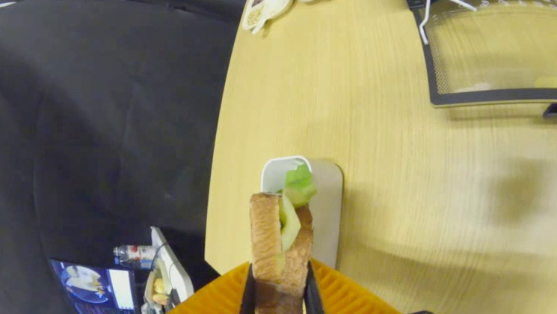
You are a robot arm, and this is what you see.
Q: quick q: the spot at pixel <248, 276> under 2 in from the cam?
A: No.
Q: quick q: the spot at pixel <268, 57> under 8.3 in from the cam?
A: No.
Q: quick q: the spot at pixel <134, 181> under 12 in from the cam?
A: No.
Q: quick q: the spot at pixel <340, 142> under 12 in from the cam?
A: Yes.
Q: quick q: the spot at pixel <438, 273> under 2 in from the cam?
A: No.
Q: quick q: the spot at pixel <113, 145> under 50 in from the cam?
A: Yes.
